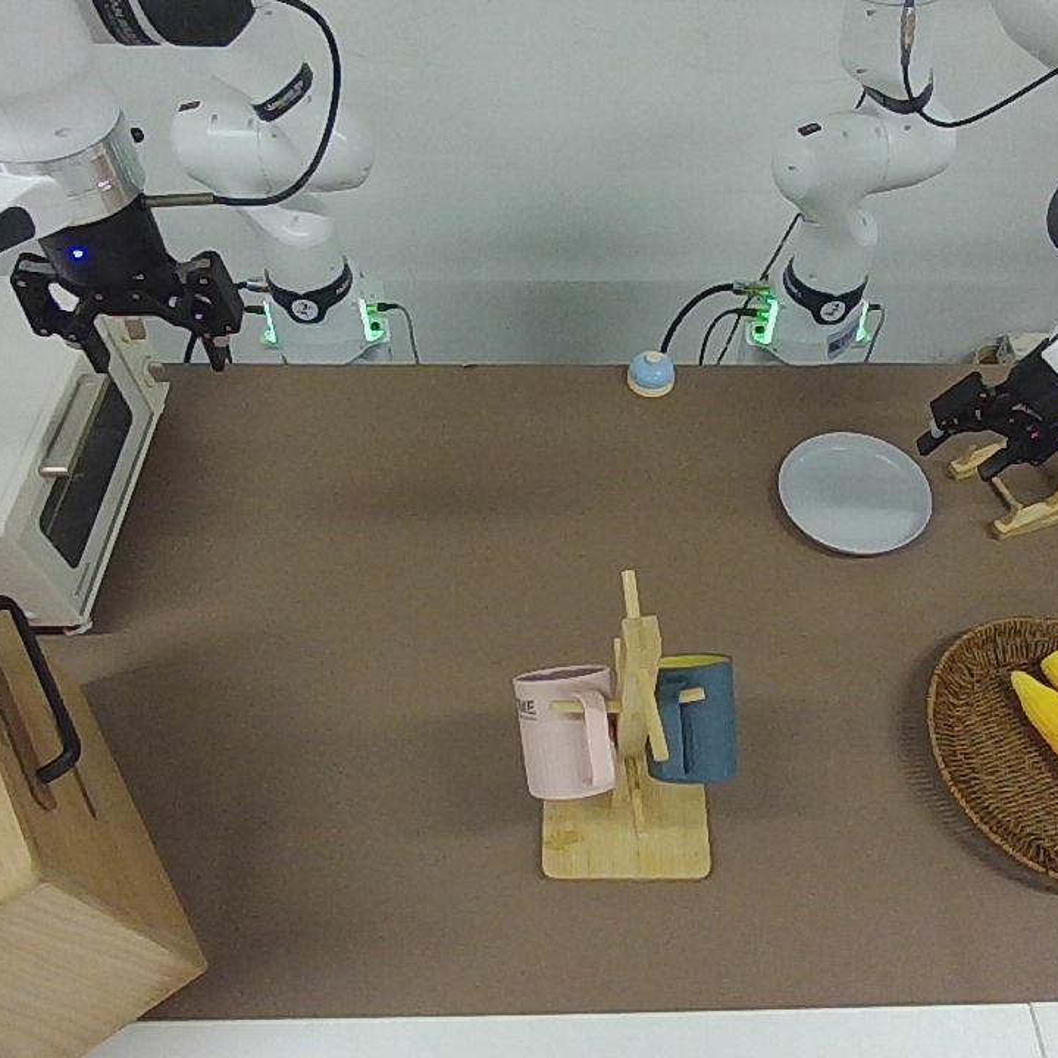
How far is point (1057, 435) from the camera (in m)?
0.94
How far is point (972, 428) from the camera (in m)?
0.92
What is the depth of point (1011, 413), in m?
0.91
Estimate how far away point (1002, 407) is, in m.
0.91
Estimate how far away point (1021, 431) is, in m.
0.93
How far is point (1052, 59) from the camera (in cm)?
86.6
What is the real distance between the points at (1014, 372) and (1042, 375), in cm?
3.2
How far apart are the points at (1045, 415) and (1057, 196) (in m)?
0.20
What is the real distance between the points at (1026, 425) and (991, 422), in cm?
3.9
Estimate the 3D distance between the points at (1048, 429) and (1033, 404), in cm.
8.3
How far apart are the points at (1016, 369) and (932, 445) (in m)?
0.11
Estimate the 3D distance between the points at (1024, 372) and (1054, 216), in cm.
14.5
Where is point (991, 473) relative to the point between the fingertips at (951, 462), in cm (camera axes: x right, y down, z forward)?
4.5, 1.3, 0.2
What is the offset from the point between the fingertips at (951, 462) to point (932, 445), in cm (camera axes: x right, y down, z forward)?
-3.5, -1.5, -3.5
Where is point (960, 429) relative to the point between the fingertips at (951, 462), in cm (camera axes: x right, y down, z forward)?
-1.5, -2.9, -5.9
